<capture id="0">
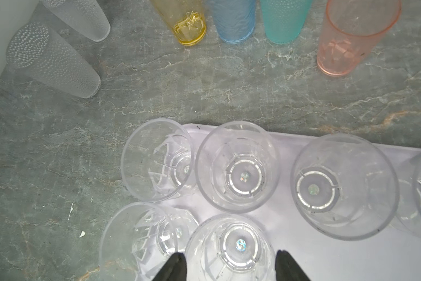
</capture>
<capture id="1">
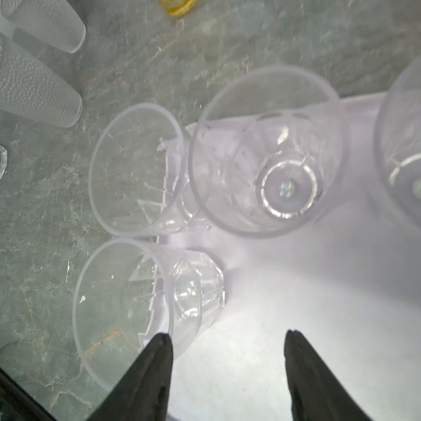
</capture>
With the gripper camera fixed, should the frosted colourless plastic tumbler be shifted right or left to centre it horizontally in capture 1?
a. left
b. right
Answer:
b.
